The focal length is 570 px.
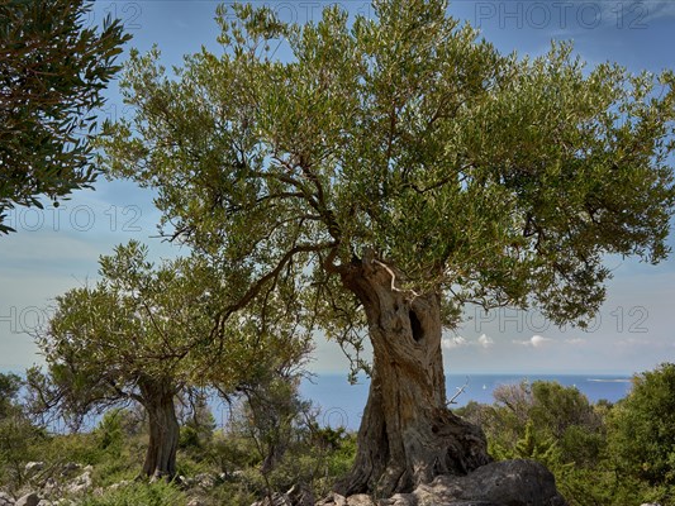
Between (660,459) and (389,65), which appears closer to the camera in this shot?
(389,65)

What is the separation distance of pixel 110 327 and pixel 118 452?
1865 cm

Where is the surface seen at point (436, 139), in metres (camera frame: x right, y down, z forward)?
(1.87, -2.15, 10.78)

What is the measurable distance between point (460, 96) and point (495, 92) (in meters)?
0.78

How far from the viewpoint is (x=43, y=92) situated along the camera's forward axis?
550 cm

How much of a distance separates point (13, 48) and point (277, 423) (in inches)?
733

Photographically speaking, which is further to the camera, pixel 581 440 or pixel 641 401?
pixel 581 440

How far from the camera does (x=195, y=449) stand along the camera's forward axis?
30332mm

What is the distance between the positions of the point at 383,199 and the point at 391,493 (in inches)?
236

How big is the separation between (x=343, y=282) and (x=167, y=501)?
5.79 metres

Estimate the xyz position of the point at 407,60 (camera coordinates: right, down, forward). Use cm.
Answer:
(129, -356, 1051)

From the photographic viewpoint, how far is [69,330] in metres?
12.4

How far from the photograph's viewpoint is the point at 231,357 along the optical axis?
12.8 metres

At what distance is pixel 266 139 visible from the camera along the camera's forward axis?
361 inches

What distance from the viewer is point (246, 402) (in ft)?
81.8

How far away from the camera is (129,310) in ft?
39.4

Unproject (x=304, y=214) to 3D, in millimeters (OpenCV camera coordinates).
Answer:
(-691, -813, 12011)

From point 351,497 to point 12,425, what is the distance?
1537 centimetres

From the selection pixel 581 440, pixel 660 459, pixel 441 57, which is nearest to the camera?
pixel 441 57

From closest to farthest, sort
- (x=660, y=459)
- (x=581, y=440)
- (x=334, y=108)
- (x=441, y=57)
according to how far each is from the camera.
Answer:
(x=334, y=108) < (x=441, y=57) < (x=660, y=459) < (x=581, y=440)

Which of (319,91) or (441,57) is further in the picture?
(441,57)

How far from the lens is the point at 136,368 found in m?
12.1

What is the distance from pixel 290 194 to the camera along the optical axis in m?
11.1
